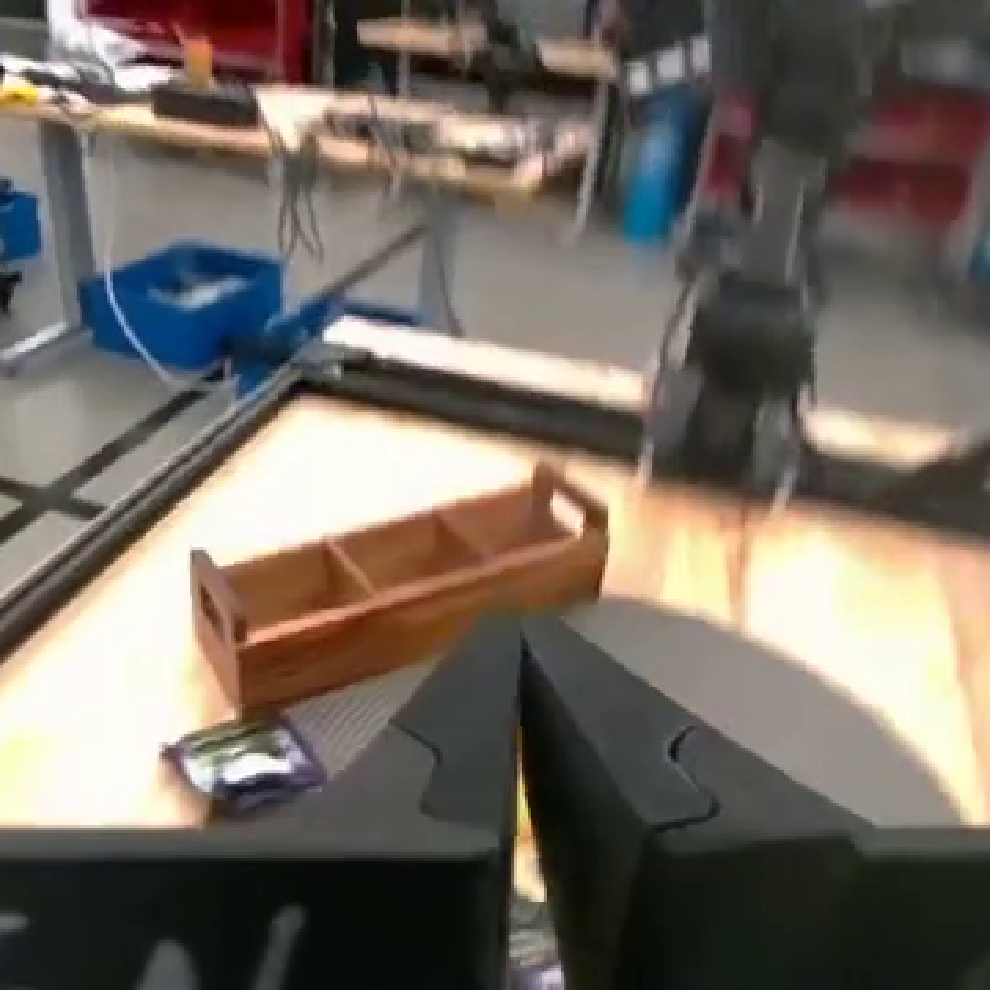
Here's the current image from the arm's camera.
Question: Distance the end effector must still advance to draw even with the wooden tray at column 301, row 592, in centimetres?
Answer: 38.2 centimetres

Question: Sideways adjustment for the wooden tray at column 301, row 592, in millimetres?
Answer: left by 93 millimetres

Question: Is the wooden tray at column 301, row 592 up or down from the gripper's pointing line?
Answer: down

